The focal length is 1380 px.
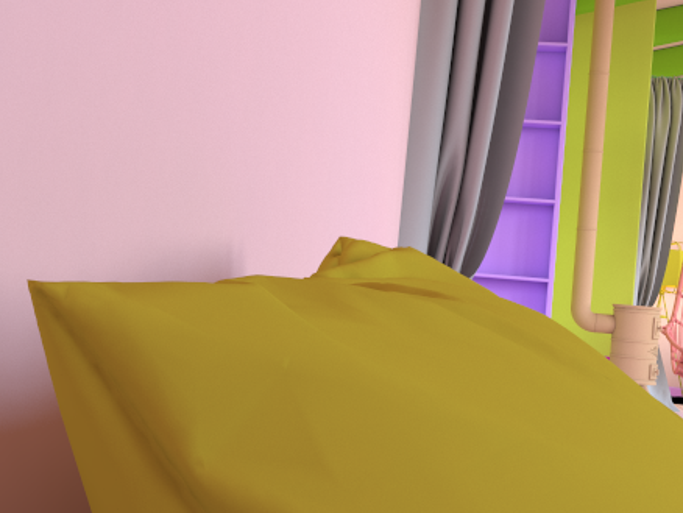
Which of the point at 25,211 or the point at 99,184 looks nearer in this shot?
the point at 25,211

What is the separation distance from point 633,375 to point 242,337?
8534mm

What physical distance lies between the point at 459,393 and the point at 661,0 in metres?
11.0

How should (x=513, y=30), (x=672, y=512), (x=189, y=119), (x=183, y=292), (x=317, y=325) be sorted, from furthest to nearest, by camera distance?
(x=513, y=30)
(x=189, y=119)
(x=672, y=512)
(x=317, y=325)
(x=183, y=292)

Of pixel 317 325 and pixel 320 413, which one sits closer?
pixel 320 413

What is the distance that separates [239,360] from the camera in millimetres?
631

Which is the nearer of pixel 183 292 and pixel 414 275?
pixel 183 292

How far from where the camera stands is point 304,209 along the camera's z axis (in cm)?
213

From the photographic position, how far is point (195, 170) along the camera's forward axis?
1.40 metres

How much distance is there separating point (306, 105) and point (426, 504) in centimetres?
144

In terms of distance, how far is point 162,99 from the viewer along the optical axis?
1.25 metres

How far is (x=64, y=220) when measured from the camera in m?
1.01

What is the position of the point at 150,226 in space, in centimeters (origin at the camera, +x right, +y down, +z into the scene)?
(-17, -3, 124)

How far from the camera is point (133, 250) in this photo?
3.92ft

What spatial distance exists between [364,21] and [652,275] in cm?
942

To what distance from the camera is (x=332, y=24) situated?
2261mm

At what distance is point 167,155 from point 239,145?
0.32 metres

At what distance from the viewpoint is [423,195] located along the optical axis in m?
3.80

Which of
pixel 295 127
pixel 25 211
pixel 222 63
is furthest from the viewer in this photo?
pixel 295 127

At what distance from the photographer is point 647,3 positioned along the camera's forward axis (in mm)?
10511

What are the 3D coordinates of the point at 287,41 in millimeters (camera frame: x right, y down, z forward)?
(-73, -290, 1863)

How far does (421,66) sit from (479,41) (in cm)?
18

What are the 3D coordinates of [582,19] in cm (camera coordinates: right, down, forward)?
(179, -178, 1057)
